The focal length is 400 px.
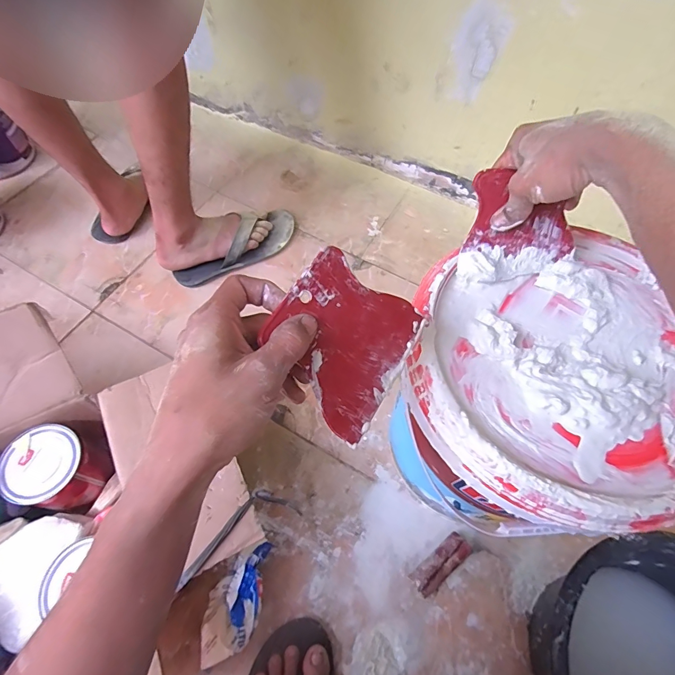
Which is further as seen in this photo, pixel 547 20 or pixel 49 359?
pixel 547 20

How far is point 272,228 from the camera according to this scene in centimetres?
90.2

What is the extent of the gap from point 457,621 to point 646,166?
61.3cm

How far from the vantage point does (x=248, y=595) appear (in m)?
0.541

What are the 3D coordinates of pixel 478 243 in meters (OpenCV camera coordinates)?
(0.147, -0.098, 0.417)

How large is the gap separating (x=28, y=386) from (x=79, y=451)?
4.44 inches

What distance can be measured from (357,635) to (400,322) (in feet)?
1.641

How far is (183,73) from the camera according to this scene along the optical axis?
0.623m

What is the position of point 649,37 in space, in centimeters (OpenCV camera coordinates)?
(46.2, -44.3, 59.0)

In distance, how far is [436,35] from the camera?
0.726 meters

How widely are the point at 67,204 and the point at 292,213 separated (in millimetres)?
543

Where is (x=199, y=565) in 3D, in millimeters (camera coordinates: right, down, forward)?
(-161, 266, 465)

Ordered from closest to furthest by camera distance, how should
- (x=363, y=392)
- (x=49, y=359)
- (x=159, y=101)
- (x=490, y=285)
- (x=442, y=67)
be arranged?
(x=363, y=392)
(x=490, y=285)
(x=49, y=359)
(x=159, y=101)
(x=442, y=67)

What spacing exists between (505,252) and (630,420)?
195mm

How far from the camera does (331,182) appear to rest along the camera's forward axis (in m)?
1.007

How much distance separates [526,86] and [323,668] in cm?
97.1

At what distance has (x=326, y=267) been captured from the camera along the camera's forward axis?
29.9cm

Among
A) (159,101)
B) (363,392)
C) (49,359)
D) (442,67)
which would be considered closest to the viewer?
(363,392)

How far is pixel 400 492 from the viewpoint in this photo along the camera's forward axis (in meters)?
0.664

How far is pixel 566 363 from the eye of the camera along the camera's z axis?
0.381m

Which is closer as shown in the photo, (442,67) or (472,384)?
(472,384)

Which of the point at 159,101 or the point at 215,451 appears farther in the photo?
the point at 159,101

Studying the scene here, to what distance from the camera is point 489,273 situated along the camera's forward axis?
407 millimetres
